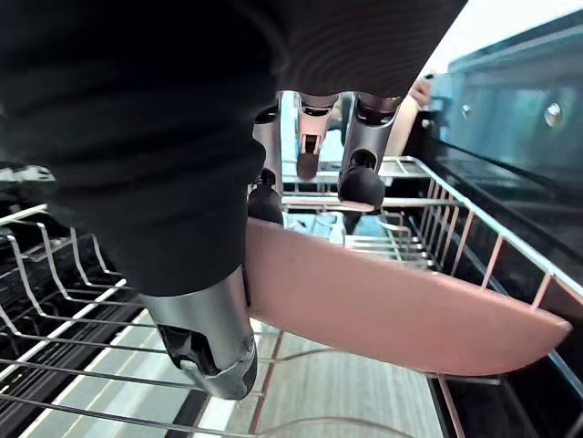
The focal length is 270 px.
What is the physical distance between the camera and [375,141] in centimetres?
12.2

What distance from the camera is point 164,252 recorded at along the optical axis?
0.201 ft

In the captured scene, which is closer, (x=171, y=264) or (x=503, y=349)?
(x=171, y=264)

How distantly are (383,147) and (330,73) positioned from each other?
6.1 centimetres

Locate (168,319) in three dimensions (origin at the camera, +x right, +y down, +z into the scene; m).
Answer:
(-0.032, 0.024, 0.075)

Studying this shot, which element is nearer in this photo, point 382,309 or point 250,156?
point 250,156

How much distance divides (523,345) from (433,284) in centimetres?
4.1

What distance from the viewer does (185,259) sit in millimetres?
63

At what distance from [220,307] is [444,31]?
86mm

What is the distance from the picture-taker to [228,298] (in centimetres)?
7.5

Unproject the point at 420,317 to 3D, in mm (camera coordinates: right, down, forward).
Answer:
(47, 30, 97)

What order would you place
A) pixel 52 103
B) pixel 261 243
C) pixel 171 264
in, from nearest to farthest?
pixel 52 103 < pixel 171 264 < pixel 261 243

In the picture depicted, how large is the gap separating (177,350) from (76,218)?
4.7 cm

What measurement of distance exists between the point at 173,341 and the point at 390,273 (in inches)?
2.90

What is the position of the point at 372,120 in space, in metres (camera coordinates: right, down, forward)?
(0.036, -0.045, 0.115)

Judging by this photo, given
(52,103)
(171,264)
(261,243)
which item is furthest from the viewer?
(261,243)

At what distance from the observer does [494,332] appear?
0.320 ft

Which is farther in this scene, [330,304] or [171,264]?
[330,304]

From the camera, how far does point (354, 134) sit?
0.123 m

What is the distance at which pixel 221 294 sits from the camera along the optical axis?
7.3cm

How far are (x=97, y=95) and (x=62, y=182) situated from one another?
19mm

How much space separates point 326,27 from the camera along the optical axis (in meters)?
0.061

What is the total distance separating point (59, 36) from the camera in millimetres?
39
